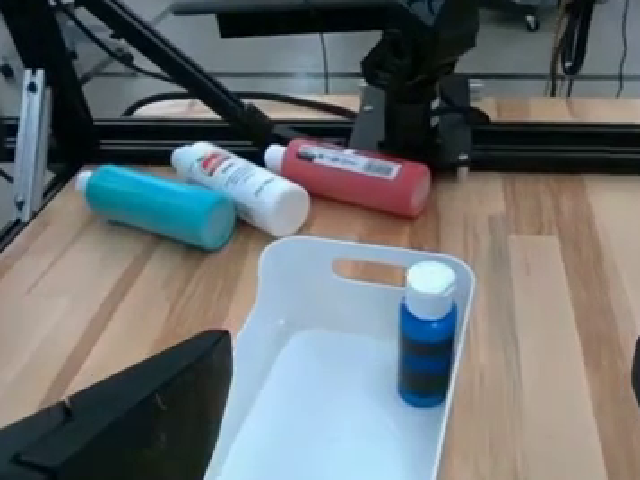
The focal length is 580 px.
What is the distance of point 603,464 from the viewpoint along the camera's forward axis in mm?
320

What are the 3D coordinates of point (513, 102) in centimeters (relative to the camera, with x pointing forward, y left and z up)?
(69.2, -23.7, 16.7)

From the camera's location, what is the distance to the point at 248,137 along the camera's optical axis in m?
0.61

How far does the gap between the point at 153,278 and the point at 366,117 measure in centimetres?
28.9

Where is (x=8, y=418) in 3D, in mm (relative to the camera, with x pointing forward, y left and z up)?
(403, 206, -119)

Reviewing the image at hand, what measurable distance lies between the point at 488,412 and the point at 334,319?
126mm

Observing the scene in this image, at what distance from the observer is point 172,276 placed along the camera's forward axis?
0.50 meters

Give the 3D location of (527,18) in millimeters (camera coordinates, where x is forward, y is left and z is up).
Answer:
(3396, -1249, 1329)

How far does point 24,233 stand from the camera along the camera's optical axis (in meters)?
0.57

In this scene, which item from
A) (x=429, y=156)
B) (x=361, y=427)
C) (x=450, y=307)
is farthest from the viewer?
(x=429, y=156)

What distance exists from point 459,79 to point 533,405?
0.39 metres

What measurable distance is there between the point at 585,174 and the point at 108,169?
1.508 feet

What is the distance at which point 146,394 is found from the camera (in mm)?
79

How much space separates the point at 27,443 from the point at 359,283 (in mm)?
339

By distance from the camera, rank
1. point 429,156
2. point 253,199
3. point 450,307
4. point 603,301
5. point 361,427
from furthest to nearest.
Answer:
point 429,156
point 253,199
point 603,301
point 361,427
point 450,307

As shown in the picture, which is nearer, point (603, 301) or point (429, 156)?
point (603, 301)

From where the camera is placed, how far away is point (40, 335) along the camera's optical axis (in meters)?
0.46

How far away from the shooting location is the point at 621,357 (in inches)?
14.94

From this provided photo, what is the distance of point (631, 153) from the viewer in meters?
0.56

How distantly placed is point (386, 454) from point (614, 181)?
0.37m

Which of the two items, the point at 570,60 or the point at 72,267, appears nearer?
the point at 72,267

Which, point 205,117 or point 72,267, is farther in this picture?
point 205,117

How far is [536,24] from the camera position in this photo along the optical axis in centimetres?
333.1
